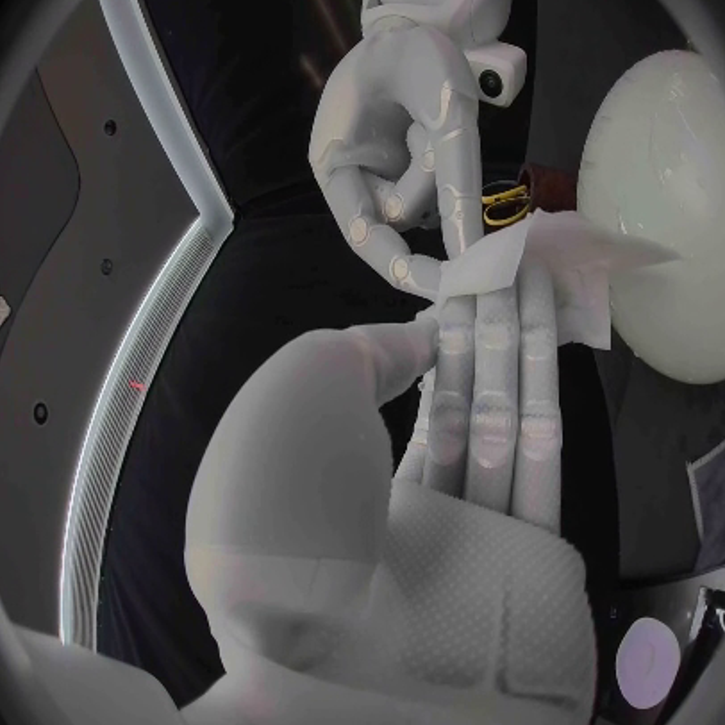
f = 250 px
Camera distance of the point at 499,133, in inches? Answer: ~30 inches
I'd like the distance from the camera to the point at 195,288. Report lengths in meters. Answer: ~1.23 meters
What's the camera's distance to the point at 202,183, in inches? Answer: ~44 inches
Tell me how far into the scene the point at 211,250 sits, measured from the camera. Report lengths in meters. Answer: ~1.29 meters
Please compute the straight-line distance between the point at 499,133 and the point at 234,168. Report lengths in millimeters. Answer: ~1396 millimeters
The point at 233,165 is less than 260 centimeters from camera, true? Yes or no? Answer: yes
